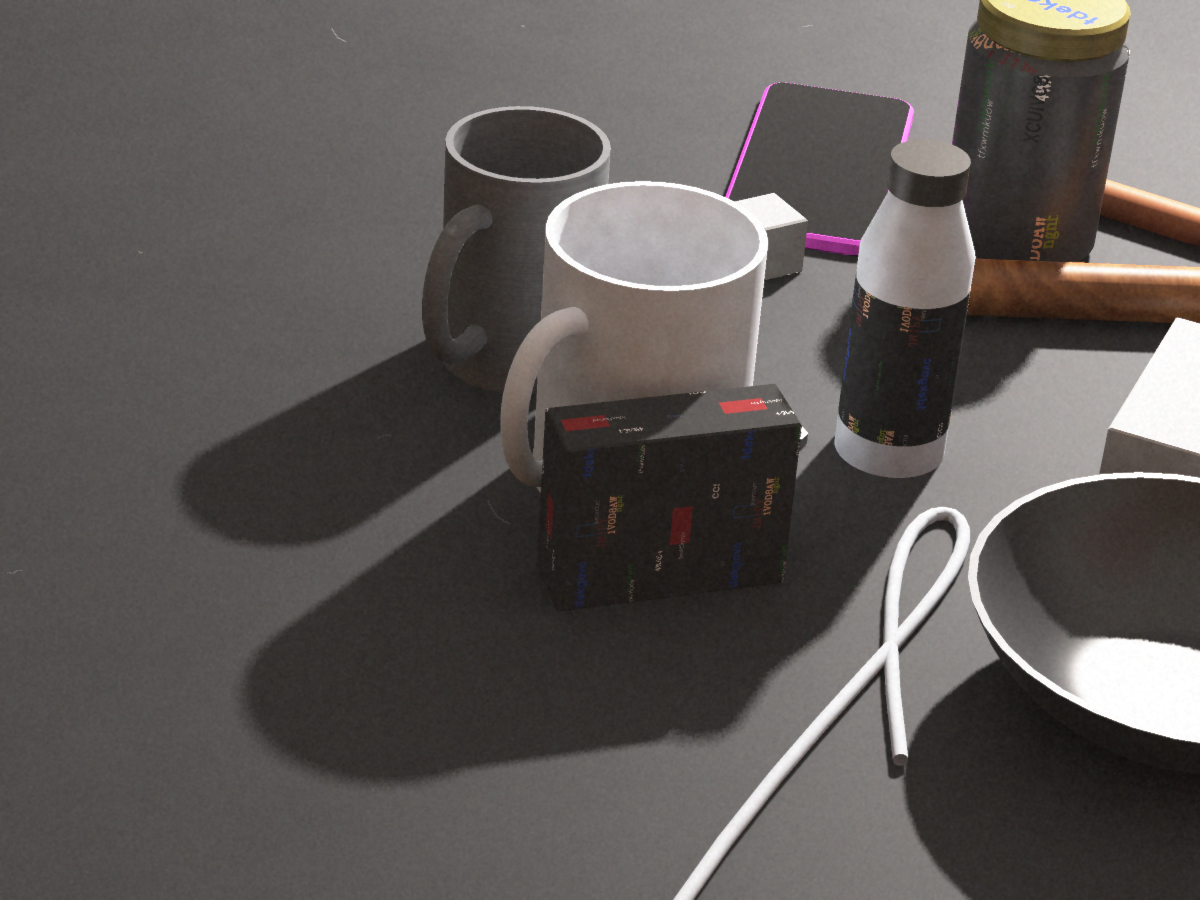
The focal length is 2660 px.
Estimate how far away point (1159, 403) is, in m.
1.068
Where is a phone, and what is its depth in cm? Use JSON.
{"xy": [823, 158], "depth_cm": 126.2}
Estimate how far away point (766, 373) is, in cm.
111.3
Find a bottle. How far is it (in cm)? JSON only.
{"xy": [908, 316], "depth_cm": 101.3}
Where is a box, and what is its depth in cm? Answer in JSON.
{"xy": [666, 495], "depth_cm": 95.1}
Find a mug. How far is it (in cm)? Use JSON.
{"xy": [633, 322], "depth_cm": 95.9}
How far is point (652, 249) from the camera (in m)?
1.032
